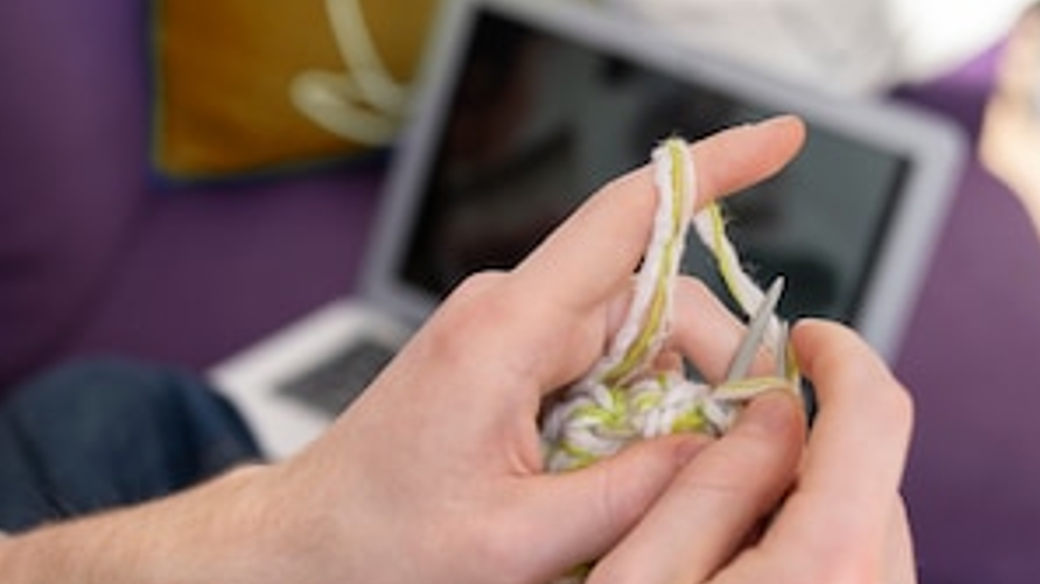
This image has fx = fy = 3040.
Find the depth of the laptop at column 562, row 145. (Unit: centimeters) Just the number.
152.4
